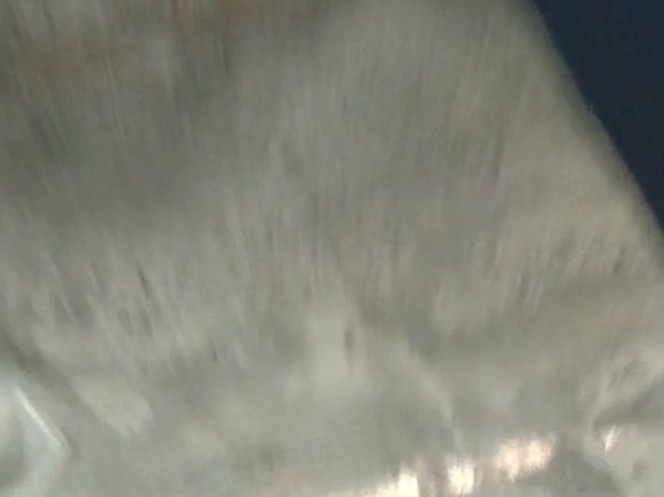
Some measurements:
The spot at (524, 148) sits 4.9 inches from the camera.
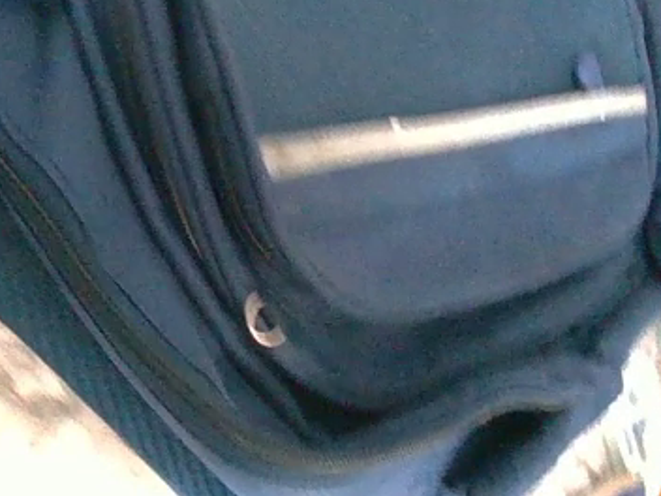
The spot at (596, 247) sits 12.1 inches from the camera.
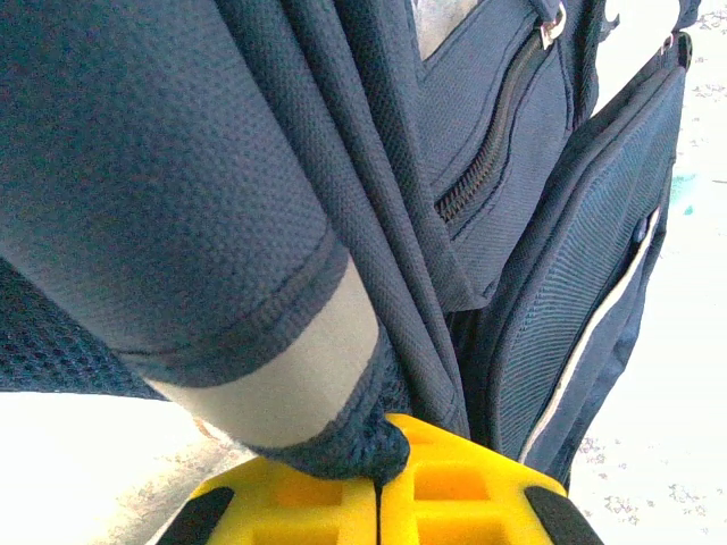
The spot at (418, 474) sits 2.7 inches from the camera.
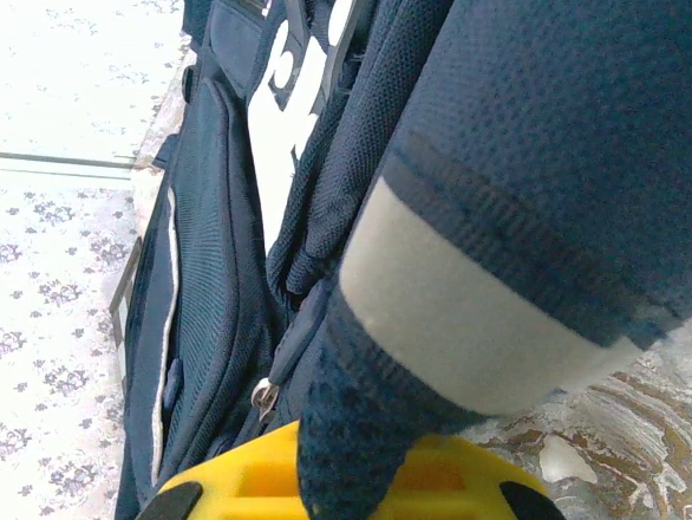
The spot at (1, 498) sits 19.9 inches from the camera.
